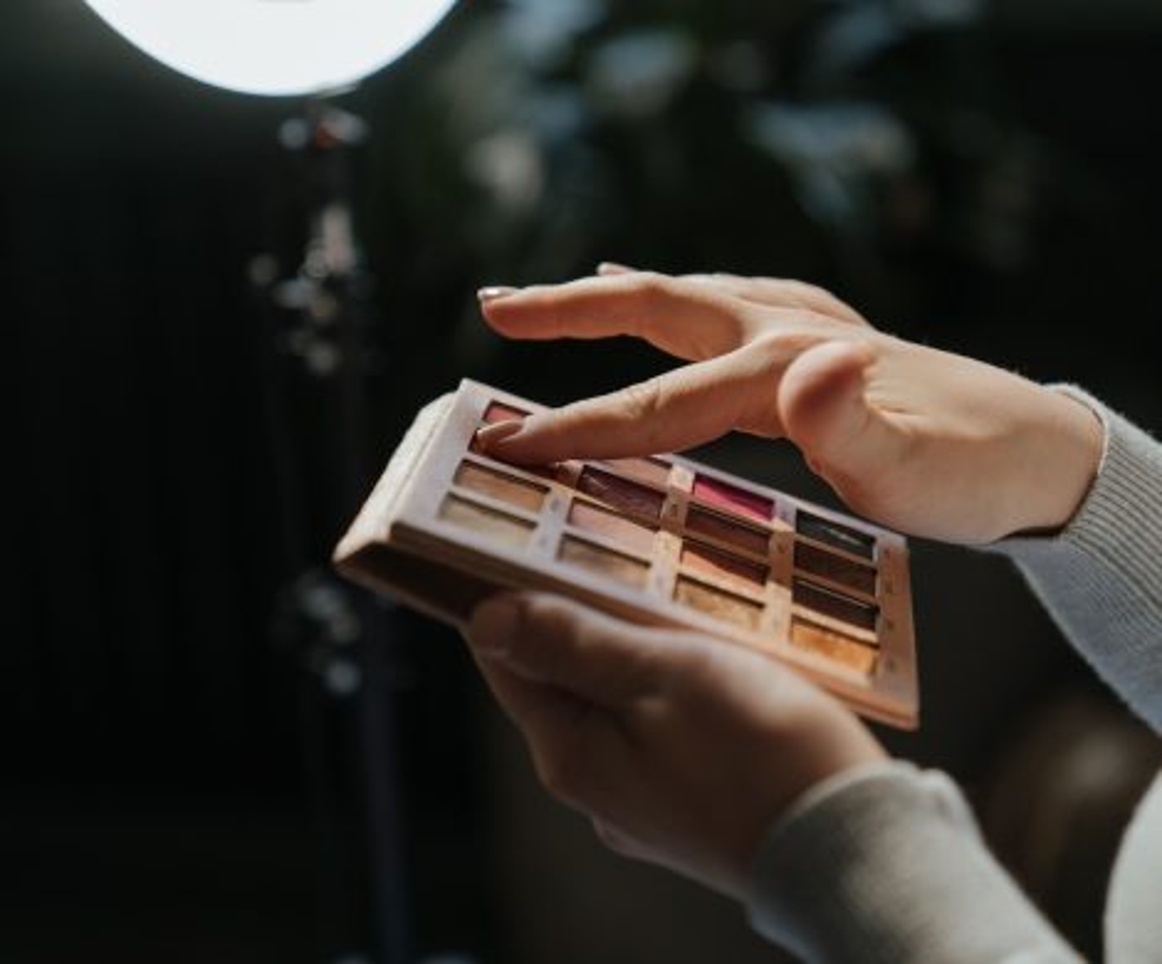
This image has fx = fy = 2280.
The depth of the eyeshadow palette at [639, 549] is 65.8 cm.
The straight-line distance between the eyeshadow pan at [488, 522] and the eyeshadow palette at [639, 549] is 4.9 cm.
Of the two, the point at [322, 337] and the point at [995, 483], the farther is the point at [322, 337].
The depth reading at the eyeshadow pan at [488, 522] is 63.5 cm.
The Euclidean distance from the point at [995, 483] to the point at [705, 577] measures 11.0 cm.
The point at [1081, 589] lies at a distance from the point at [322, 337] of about 31.4 cm.
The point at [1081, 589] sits 74.3 cm from the camera.
